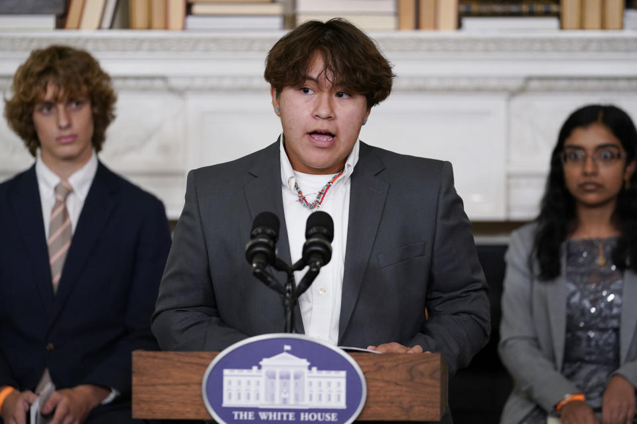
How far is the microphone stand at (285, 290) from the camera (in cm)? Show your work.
Edge pixels: (247, 248), (292, 332)
Real span parallel to the image plane ≈ 15.4 cm
Span in the image = √((292 − 247)² + (332 − 248)²) = 95 px
Focal length ≈ 3750 px
Depth = focal length × real span ÷ span in the image = 3750 × 15.4 ÷ 95 = 607.9 cm
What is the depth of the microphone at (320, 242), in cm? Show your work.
Edge pixels: (321, 211), (315, 267)
Real span parallel to the image plane ≈ 9.2 cm
Span in the image = √((321 − 315)² + (267 − 211)²) = 56 px
Depth = focal length × real span ÷ span in the image = 3750 × 9.2 ÷ 56 = 616.1 cm
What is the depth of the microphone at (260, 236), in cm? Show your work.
Edge pixels: (266, 211), (259, 268)
Real span parallel to the image plane ≈ 9.2 cm
Span in the image = √((266 − 259)² + (268 − 211)²) = 57 px
Depth = focal length × real span ÷ span in the image = 3750 × 9.2 ÷ 57 = 605.3 cm
